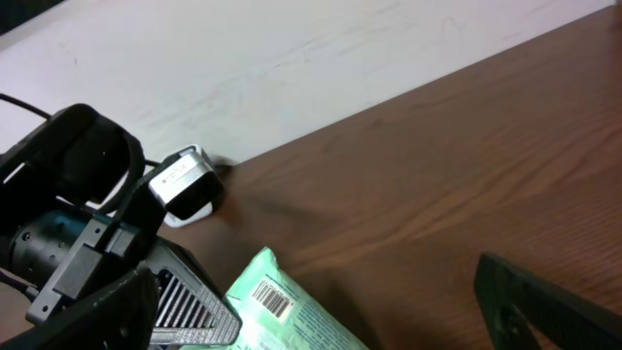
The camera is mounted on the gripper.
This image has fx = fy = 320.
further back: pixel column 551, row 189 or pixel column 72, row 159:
pixel column 551, row 189
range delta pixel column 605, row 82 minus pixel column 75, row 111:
140 mm
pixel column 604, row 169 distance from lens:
277 mm
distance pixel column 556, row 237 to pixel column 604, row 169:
91 mm
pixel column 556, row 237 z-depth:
246 mm
